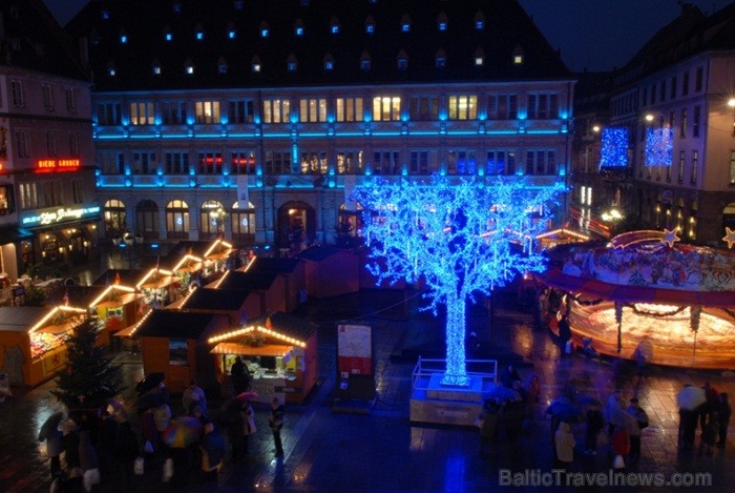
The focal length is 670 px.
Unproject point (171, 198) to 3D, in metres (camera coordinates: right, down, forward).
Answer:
(-14.77, -3.64, 50.22)

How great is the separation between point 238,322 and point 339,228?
23.8m

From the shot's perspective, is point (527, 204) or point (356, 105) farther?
point (356, 105)

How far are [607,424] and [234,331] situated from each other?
1045cm

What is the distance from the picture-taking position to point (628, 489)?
557 inches

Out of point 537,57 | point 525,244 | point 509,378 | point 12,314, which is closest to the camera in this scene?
point 509,378

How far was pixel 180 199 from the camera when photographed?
5012 cm

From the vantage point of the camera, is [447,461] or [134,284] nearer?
[447,461]

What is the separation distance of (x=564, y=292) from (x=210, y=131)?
105 feet

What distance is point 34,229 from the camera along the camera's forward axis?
3891 cm

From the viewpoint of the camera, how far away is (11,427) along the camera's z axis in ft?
58.6

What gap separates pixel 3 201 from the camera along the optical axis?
36812 millimetres

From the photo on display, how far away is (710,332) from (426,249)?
12.7m

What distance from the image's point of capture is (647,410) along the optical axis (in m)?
18.3

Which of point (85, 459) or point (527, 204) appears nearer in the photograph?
point (85, 459)

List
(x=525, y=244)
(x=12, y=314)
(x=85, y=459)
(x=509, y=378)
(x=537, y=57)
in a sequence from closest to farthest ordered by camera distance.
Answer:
(x=85, y=459) < (x=509, y=378) < (x=12, y=314) < (x=525, y=244) < (x=537, y=57)

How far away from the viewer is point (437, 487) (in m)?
14.3

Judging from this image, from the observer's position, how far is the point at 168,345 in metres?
19.8

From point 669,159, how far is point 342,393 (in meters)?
39.3

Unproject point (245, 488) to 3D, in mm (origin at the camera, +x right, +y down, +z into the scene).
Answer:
(-2643, 5217, 14383)

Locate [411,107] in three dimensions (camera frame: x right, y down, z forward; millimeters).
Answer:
(3037, -9661, 46406)

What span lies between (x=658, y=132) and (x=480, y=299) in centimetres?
2979

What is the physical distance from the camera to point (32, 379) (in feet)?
68.4
